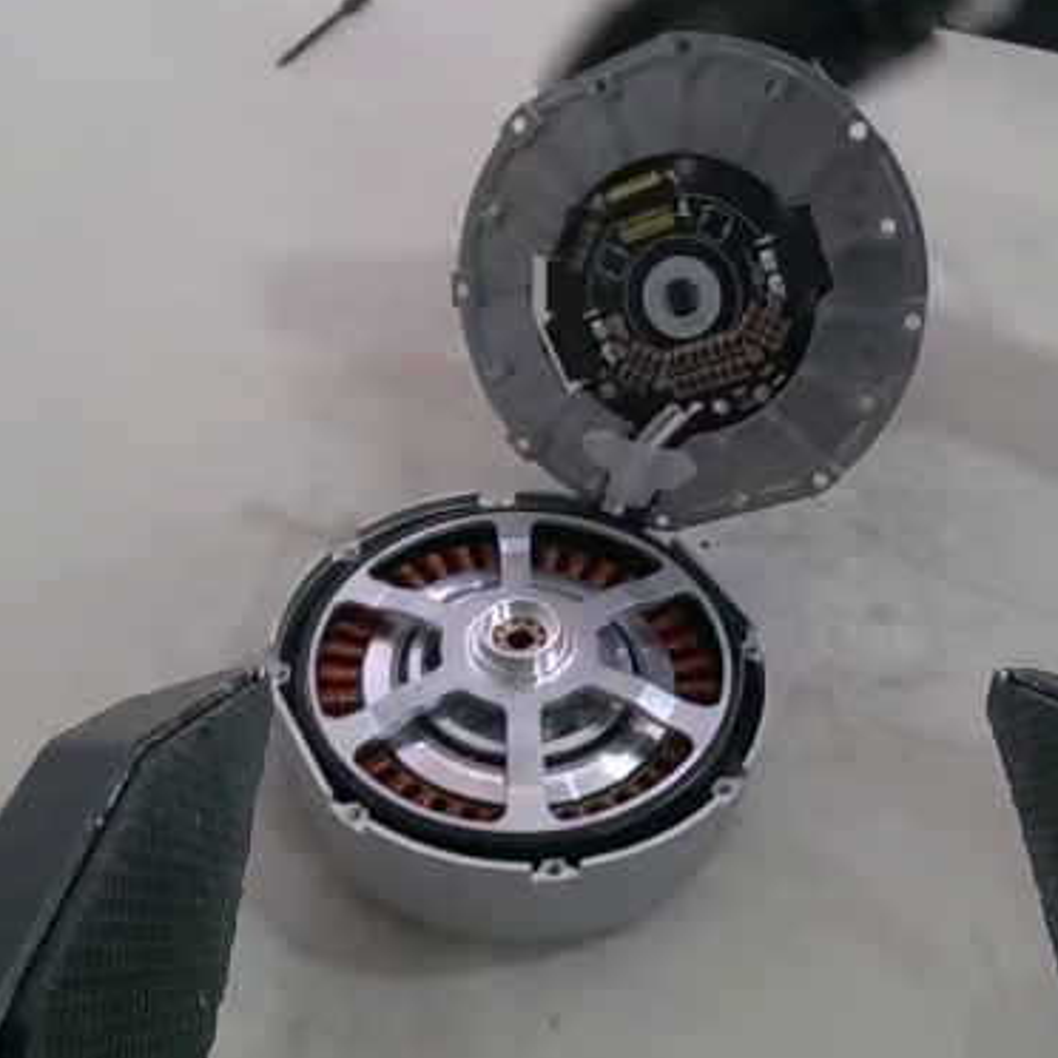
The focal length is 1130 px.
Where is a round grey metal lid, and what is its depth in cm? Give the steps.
Position in the image: (692, 274)
Endpoints: (593, 68), (794, 499)
Size in the image = sqrt((794 - 593)^2 + (499 - 68)^2) = 476 px
Real size: about 8.7 cm
Depth = focal length * real size / size in the image = 1130 * 8.7 / 476 = 20.7 cm
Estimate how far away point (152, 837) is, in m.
0.07
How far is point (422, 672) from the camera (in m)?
0.21
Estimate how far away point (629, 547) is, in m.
0.23
